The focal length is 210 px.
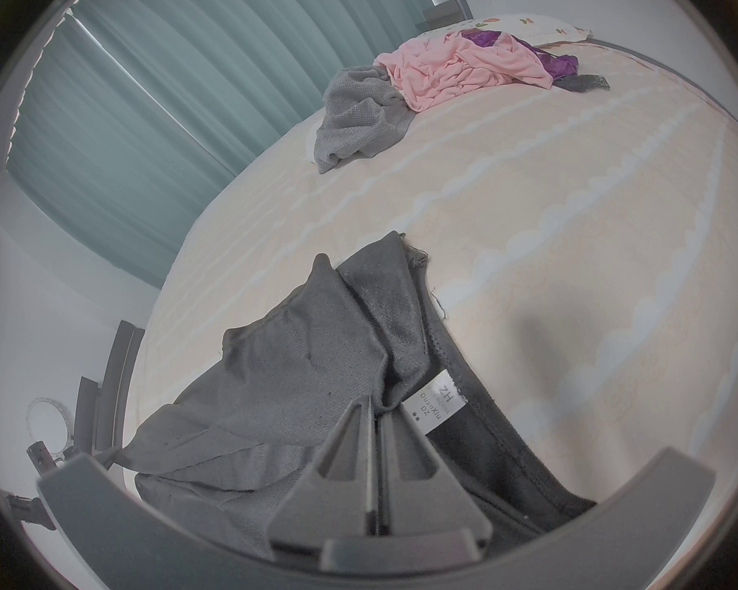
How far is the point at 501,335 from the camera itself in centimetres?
9.6

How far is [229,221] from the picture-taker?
1.510ft

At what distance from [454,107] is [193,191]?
1807mm

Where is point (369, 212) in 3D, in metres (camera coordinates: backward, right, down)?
(-0.187, 0.000, -0.076)

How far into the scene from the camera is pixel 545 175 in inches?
4.52

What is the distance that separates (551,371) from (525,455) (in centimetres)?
4.0

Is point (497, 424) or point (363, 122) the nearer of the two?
point (497, 424)

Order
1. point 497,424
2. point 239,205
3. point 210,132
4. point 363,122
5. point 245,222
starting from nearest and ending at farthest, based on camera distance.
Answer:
point 497,424 < point 363,122 < point 245,222 < point 239,205 < point 210,132

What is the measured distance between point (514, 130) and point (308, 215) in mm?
248

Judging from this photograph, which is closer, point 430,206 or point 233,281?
point 430,206

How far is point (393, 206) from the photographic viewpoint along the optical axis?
0.17 metres

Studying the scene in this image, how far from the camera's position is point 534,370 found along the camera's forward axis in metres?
0.08

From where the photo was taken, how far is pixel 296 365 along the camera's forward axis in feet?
0.44

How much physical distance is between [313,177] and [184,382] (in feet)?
1.19

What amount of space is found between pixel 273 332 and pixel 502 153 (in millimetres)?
246

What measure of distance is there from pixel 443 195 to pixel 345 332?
12.8 centimetres

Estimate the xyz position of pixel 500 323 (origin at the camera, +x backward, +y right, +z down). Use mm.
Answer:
(-98, 68, 15)

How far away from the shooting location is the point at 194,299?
347 millimetres

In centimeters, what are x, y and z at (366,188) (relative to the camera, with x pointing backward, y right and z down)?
(-20.8, -0.3, -11.2)

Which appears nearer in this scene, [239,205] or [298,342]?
[298,342]

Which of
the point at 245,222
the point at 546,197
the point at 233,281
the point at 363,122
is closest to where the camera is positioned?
the point at 546,197

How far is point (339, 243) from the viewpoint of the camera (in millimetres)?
187

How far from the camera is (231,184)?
90.3 centimetres
